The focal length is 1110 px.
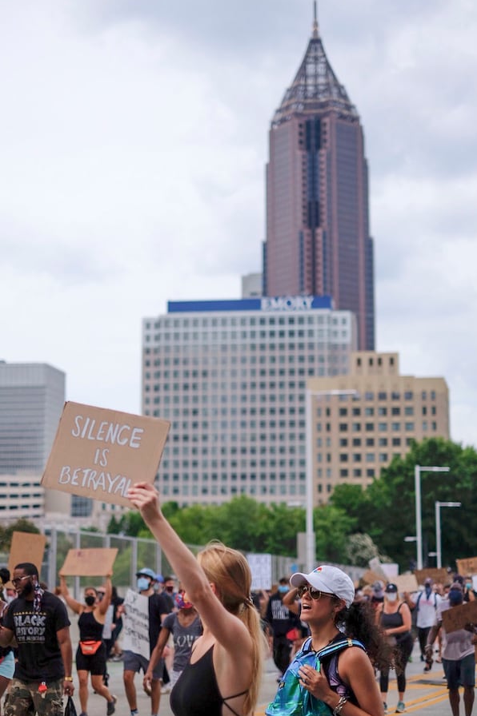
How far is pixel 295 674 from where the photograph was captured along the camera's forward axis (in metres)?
4.84

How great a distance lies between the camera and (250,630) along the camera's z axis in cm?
451

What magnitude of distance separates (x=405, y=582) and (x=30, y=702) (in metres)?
18.4

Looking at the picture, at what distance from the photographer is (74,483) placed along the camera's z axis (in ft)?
19.8

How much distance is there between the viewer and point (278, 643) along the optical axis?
16822mm

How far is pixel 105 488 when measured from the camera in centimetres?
586

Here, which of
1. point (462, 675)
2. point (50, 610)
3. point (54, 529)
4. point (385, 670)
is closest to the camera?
point (385, 670)

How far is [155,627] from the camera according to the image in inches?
547

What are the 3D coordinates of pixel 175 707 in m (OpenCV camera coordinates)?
(-0.25, 1.37, 4.37)

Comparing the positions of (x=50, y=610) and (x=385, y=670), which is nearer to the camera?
(x=385, y=670)

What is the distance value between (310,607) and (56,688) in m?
4.53

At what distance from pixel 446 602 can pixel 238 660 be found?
54.9 feet

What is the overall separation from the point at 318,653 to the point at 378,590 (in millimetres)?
16374

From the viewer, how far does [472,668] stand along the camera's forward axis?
1325 centimetres

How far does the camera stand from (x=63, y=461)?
20.3 feet

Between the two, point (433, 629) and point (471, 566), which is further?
point (471, 566)

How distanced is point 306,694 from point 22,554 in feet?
32.5

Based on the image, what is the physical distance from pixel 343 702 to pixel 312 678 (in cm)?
17

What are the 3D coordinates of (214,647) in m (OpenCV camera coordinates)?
(-0.10, 1.13, 4.34)

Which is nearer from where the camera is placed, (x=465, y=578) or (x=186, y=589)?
(x=186, y=589)

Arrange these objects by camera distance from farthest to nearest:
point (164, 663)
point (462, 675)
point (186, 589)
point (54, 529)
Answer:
1. point (54, 529)
2. point (164, 663)
3. point (462, 675)
4. point (186, 589)

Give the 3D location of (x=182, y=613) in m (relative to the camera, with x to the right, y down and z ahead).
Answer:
(-0.59, 2.72, 11.86)

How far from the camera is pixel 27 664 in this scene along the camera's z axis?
29.3 ft
